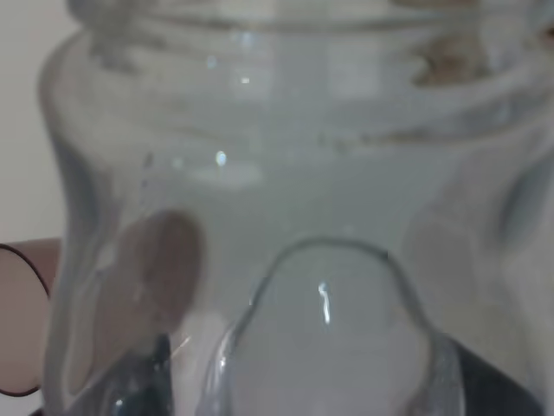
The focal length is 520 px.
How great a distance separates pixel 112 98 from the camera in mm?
278

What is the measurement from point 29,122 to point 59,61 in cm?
4.4

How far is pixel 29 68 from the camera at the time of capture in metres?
0.310

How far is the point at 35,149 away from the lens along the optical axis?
0.311 metres

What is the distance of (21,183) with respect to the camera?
318mm

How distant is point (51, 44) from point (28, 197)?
89 mm

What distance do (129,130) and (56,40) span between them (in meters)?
0.075

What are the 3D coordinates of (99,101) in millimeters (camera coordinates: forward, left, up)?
(279, 93, 54)

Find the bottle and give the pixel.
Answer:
(277, 225)

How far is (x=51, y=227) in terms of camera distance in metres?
0.307

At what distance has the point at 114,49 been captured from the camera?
281 millimetres

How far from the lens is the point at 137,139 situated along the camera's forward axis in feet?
0.889

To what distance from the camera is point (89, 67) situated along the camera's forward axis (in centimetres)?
28.3

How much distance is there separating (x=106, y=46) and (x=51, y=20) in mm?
45

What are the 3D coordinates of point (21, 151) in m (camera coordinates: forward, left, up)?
(0.317, 0.152, 0.032)
